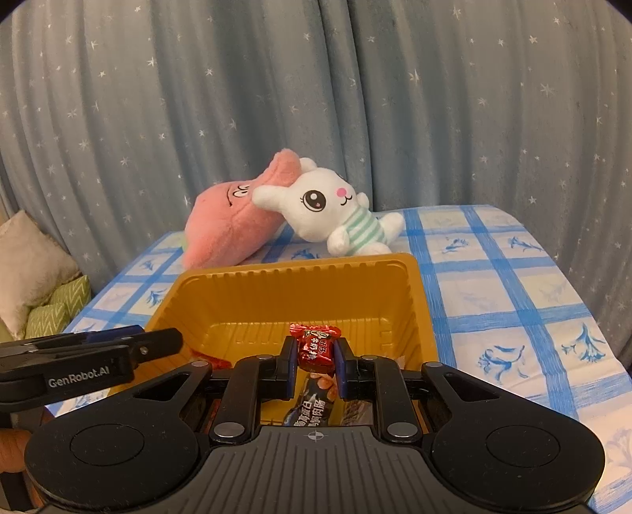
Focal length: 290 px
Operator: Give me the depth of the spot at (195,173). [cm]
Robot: 64.1 cm
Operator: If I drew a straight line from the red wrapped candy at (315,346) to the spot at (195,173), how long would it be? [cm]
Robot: 64.5 cm
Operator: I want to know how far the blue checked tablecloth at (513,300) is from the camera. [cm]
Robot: 29.0 cm
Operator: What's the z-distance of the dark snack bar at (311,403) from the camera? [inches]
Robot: 8.6 in
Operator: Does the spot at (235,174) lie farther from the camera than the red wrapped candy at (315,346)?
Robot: Yes
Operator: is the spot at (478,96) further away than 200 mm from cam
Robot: Yes
